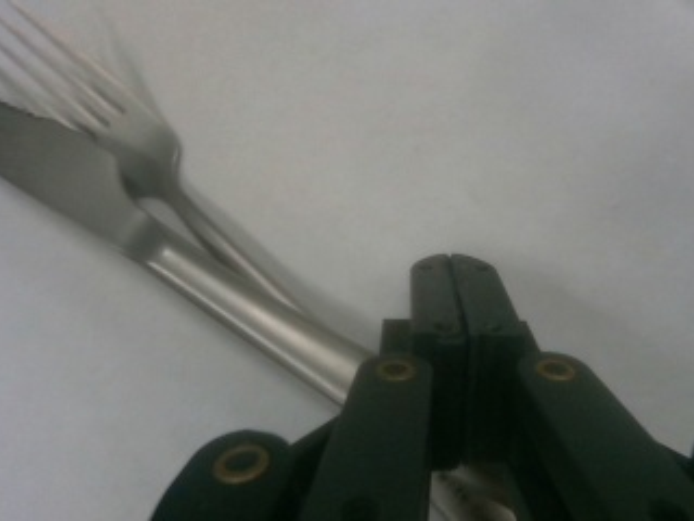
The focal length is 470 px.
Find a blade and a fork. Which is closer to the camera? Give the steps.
Blade: at (42, 157), depth ~ 12.2 cm
Fork: at (81, 98), depth ~ 14.4 cm
Compare the depths: 12.2 < 14.4
Closer: blade
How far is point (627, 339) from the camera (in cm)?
10.5
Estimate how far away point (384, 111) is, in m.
0.13
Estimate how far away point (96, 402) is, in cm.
12.0
